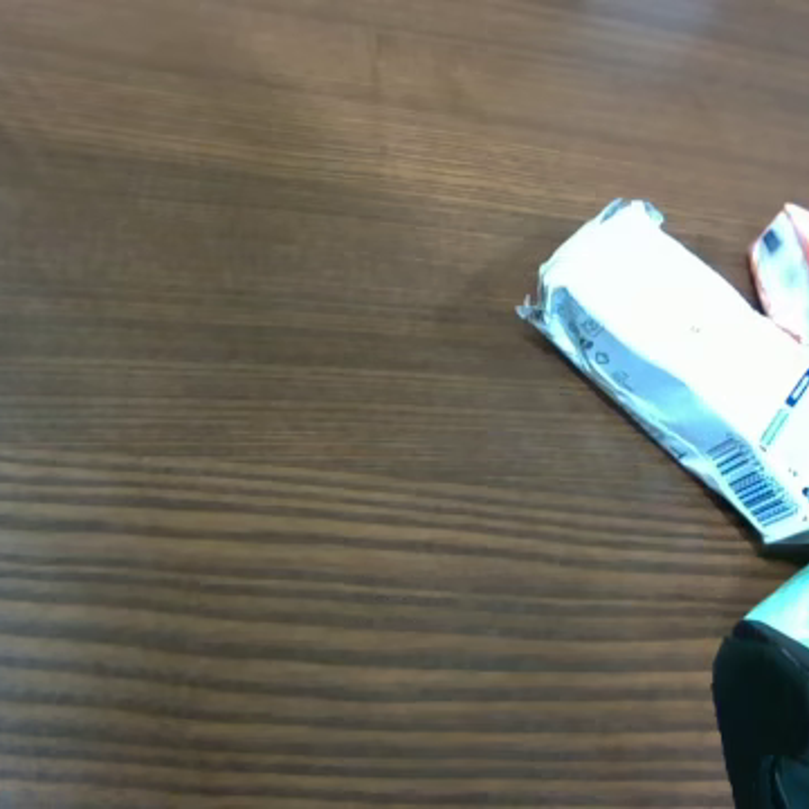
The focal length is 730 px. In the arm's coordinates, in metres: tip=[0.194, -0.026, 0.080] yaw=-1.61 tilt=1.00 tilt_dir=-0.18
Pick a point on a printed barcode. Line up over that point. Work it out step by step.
Printed barcode: at (760, 495)
Spot straight below the gripper: (254, 740)
Gap right in the image: about 0.154 m
Gap up in the image: about 0.073 m
Image right, in the arm's axes = (cos(yaw), sin(yaw)) = (cos(-1.61), sin(-1.61)) = (-0.039, -0.999)
Image up, in the arm's axes = (-sin(yaw), cos(yaw)) = (0.999, -0.039)
Move = gap right * image right + gap up * image up = 0.154 * (-0.039, -0.999) + 0.073 * (0.999, -0.039) = (0.067, -0.157) m
Target = tip + move = (0.194, -0.026) + (0.067, -0.157) = (0.261, -0.183) m
Distance to move = sqrt(0.067^2 + (-0.157)^2) = 0.171 m
Lined up already (within 0.02 m)? 0.171 >= 0.02, so no
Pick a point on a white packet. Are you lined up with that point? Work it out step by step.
White packet: at (760, 416)
Spot straight below the gripper: (254, 740)
Gap right in the image: about 0.154 m
Gap up in the image: about 0.096 m
Image right, in the arm's axes = (cos(yaw), sin(yaw)) = (cos(-1.61), sin(-1.61)) = (-0.039, -0.999)
Image up, in the arm's axes = (-sin(yaw), cos(yaw)) = (0.999, -0.039)
Move = gap right * image right + gap up * image up = 0.154 * (-0.039, -0.999) + 0.096 * (0.999, -0.039) = (0.090, -0.158) m
Target = tip + move = (0.194, -0.026) + (0.090, -0.158) = (0.284, -0.184) m
Distance to move = sqrt(0.090^2 + (-0.158)^2) = 0.182 m
Lined up (within 0.02 m)? 0.182 >= 0.02, so no
